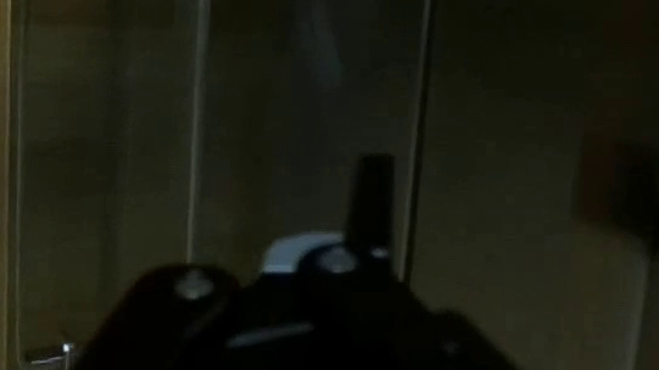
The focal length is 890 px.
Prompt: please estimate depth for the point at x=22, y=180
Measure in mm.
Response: roughly 548 millimetres

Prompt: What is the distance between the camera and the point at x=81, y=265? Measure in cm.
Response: roughly 54.8 centimetres

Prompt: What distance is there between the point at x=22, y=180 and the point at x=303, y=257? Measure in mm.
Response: roughly 460 millimetres

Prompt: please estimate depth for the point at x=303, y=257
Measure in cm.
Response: roughly 12.5 centimetres

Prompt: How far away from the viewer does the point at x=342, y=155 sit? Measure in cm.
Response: roughly 28.6 centimetres

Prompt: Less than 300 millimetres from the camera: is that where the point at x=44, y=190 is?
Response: no

